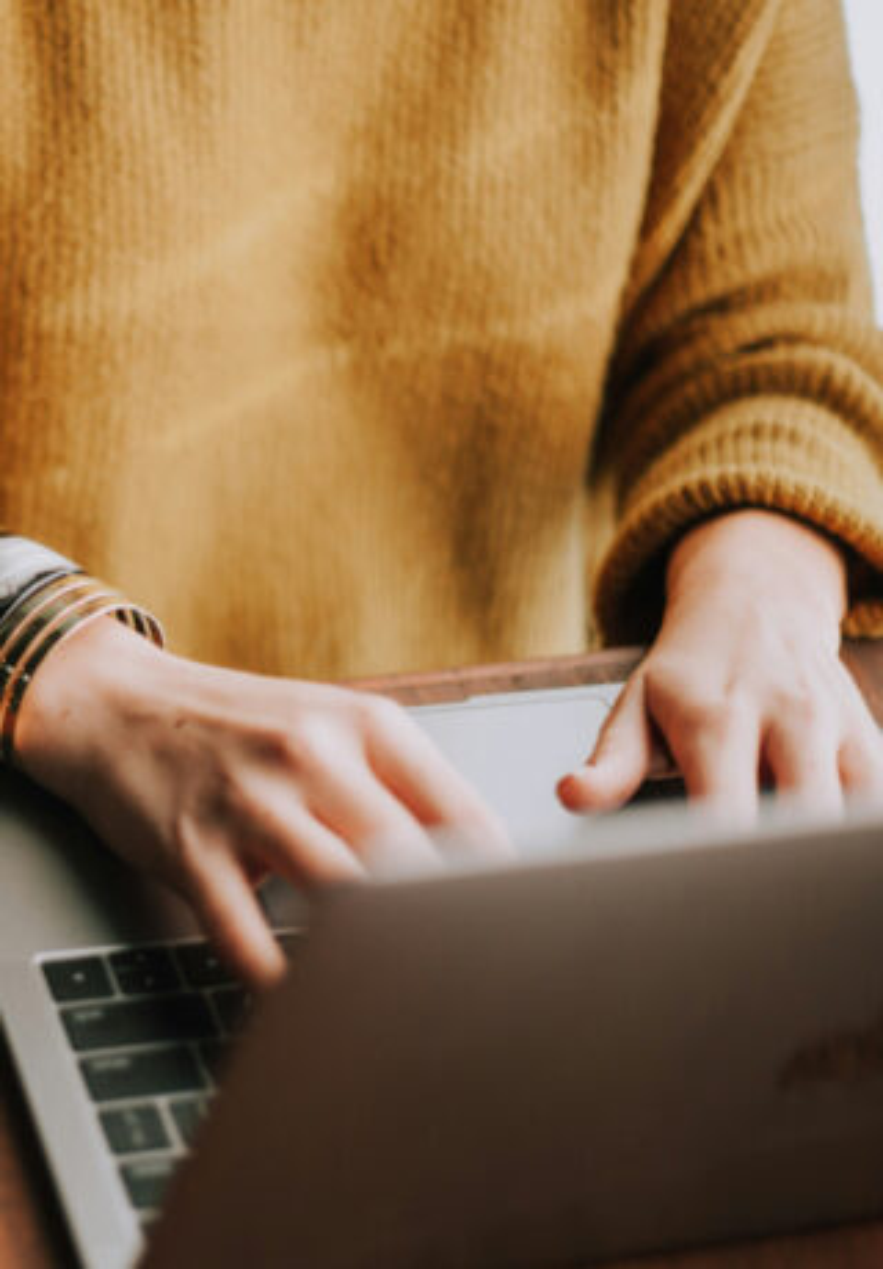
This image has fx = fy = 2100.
### Say how much deeper the laptop keyboard at (150, 1046) sits than the surface at (624, 840).
(1) 270 millimeters (2) 75 millimeters (3) 142 millimeters
3

### Give me the depth of the keyboard key at (136, 1022).
(1) 2414 millimeters (2) 1195 millimeters (3) 592 millimeters (4) 4875 millimeters
3

### So how far away from us is the surface at (164, 853) in this picture?
(1) 376 millimeters (2) 643 millimeters (3) 1100 millimeters (4) 219 millimeters
2

### Looking at this photo, what's the depth of the surface at (440, 704)?
(1) 773 millimeters (2) 1454 millimeters (3) 411 millimeters (4) 218 millimeters
1

### Depth of the surface at (804, 1068) from the viewer?
(1) 512 millimeters (2) 294 millimeters
1

